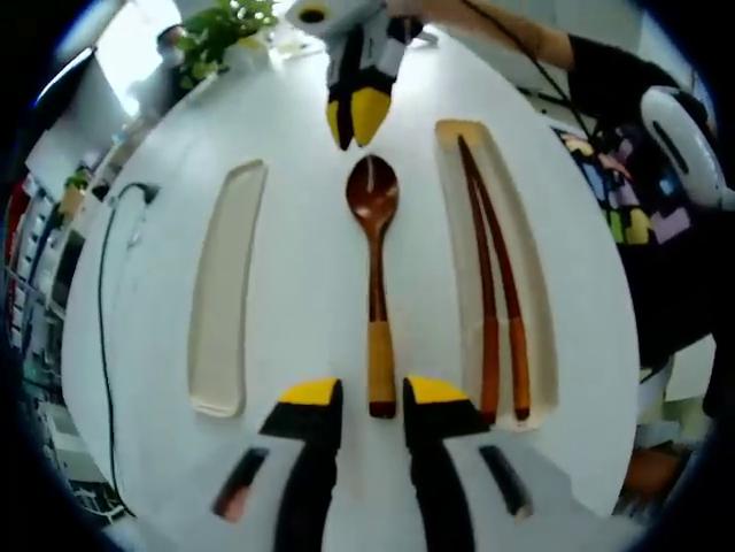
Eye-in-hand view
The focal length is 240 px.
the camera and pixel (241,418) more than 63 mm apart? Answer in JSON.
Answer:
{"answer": true}
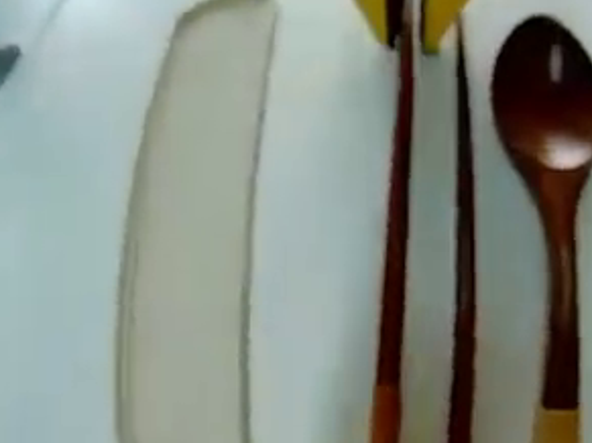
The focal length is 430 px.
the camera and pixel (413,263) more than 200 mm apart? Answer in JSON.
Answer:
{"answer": false}
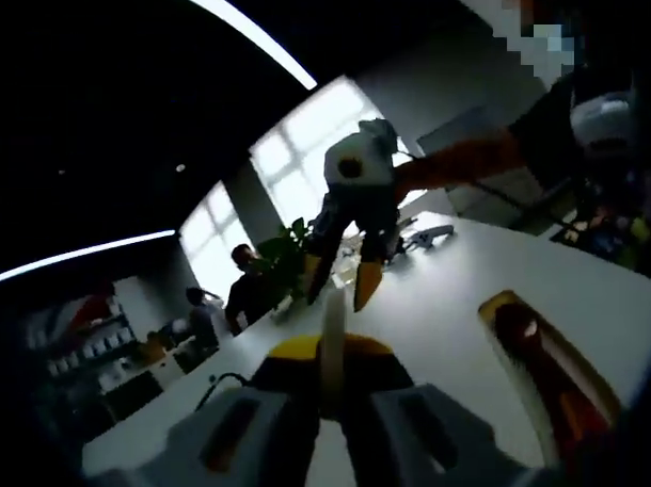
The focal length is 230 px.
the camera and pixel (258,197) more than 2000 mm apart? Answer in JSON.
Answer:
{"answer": true}
